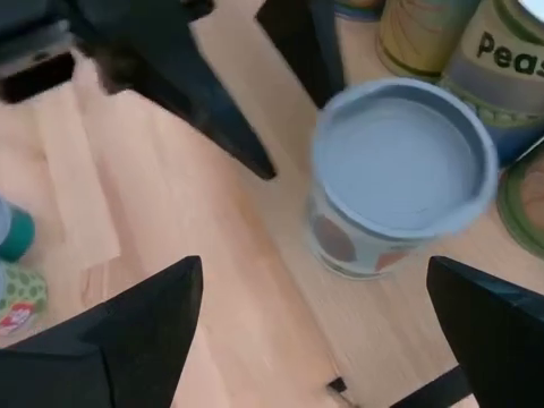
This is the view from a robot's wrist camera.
What's the difference between how far point x=282, y=167 is and how far point x=200, y=268 is from the camera, in cm? -> 11.6 cm
depth check: point x=215, y=24 vs point x=397, y=163, which is farther -> Point x=215, y=24
What's the spatial distance between point x=336, y=177 and point x=192, y=247, in cm? -> 24.8 cm
Estimate the distance from the camera to point x=433, y=120. In cm, please. -> 14.2 cm
Camera-to-point x=336, y=177 range, in cm? -> 13.5 cm
From the camera, how far is point x=192, y=247, in cm? -> 35.6 cm
